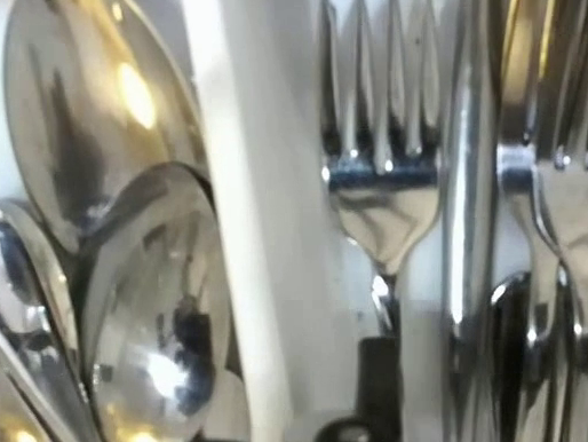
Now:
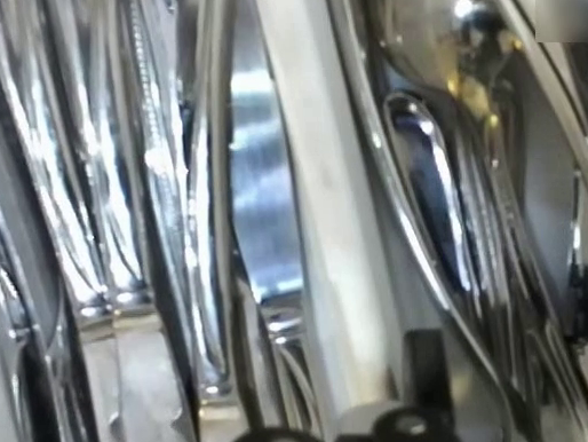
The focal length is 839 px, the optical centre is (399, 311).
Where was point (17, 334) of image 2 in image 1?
out of view
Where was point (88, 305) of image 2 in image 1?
out of view
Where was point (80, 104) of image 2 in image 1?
out of view
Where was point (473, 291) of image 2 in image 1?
out of view
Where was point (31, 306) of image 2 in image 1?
out of view
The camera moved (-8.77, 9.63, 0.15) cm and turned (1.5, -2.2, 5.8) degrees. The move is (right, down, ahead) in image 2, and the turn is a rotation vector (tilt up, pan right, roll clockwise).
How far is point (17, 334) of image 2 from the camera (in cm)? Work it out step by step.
In image 1: out of view, so can't triangulate
Depth ≈ 19.5 cm
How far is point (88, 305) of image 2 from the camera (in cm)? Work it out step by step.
In image 1: out of view, so can't triangulate
Depth ≈ 19.3 cm
